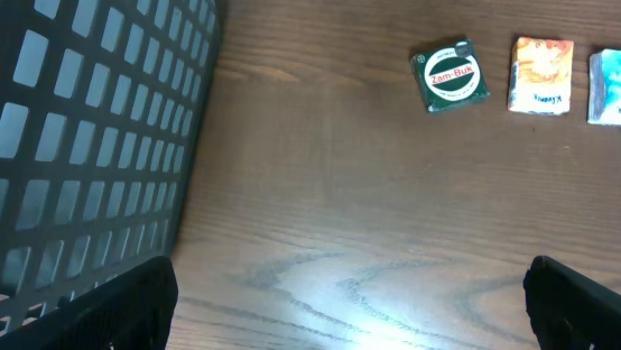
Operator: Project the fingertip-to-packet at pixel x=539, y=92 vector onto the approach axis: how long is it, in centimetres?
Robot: Approximately 27.9 cm.
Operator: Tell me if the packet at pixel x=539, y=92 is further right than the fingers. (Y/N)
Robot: Y.
